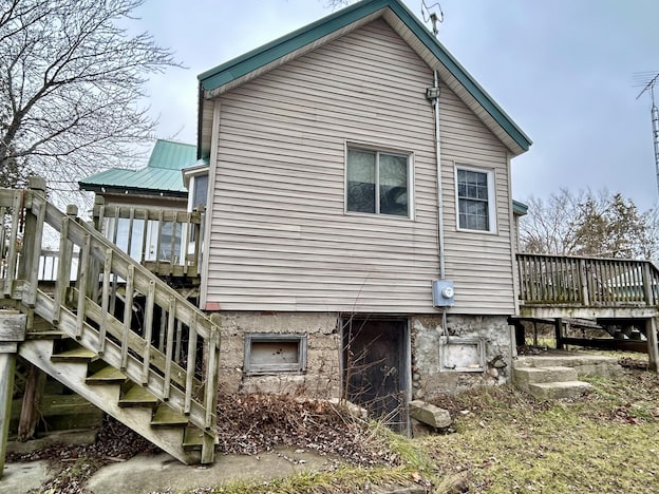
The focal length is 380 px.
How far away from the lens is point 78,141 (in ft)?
34.8

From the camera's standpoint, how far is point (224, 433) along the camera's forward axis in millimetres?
4328

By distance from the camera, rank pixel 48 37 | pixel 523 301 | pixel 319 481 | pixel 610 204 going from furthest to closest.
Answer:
pixel 610 204 > pixel 48 37 > pixel 523 301 > pixel 319 481

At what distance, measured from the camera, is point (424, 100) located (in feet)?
25.1

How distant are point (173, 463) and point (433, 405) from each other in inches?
173

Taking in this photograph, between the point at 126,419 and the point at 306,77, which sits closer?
the point at 126,419

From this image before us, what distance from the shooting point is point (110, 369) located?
3.92 metres

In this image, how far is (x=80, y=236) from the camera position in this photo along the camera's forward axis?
12.1 feet

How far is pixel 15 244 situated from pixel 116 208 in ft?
6.00

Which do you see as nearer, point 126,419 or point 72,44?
point 126,419

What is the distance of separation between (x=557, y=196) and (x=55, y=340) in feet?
98.4

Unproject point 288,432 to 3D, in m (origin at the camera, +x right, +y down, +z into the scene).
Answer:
(-0.49, 2.21, 4.50)

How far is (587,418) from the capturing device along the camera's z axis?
6.15m

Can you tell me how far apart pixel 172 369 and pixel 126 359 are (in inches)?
31.6

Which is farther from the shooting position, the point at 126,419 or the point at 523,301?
the point at 523,301

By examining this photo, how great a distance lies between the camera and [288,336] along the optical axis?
6.15m

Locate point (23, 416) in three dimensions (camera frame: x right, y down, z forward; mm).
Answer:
(-3437, 1904, 4253)

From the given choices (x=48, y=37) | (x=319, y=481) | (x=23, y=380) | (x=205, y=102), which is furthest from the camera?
(x=48, y=37)

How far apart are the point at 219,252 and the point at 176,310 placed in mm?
2169

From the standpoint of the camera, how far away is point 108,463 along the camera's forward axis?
365 centimetres

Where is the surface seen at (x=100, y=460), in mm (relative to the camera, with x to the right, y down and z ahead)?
(-2244, 2097, 3708)

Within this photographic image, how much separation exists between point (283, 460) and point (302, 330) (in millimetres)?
2580

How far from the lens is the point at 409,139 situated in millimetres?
7378
